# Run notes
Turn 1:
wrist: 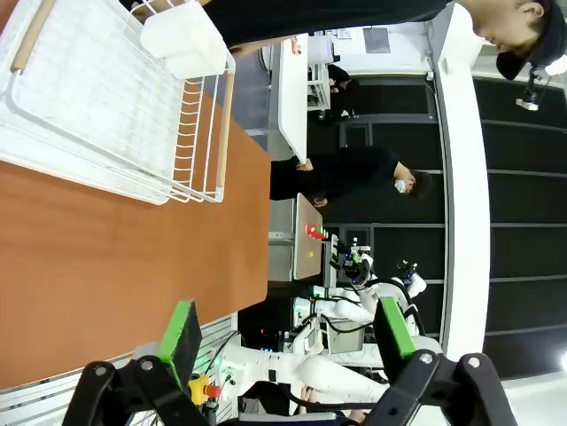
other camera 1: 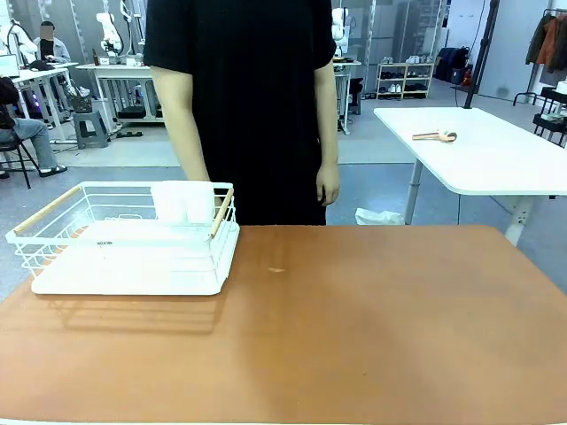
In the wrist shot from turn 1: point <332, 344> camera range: 2.82 m
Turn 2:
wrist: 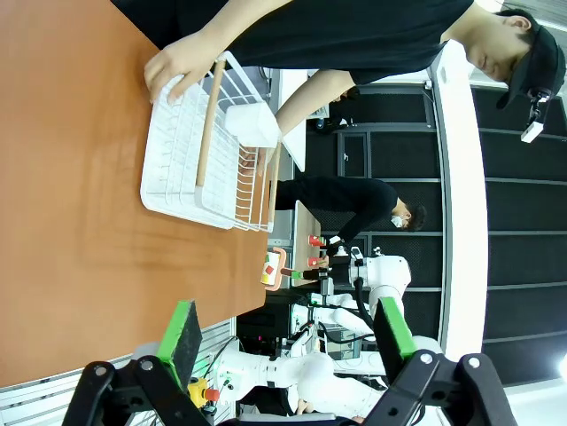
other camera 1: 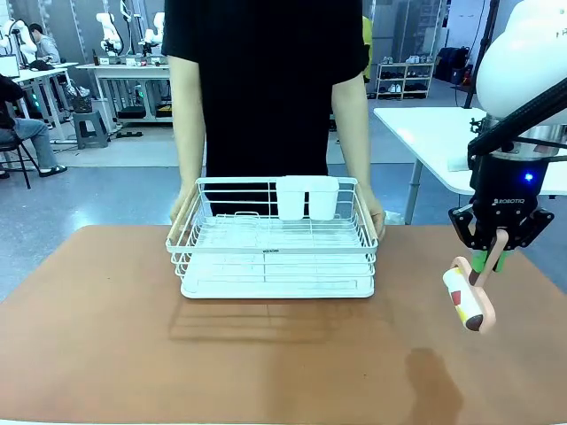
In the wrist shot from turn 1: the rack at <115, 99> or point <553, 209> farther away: point <553, 209>
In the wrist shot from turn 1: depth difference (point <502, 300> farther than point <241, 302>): 2.23 m
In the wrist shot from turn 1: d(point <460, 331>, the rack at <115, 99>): 4.02 m
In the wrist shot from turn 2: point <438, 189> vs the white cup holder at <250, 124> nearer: the white cup holder at <250, 124>
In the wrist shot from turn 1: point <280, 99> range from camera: 1.35 m
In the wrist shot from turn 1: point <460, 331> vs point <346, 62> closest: point <460, 331>
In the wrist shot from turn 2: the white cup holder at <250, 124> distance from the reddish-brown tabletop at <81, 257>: 0.59 m
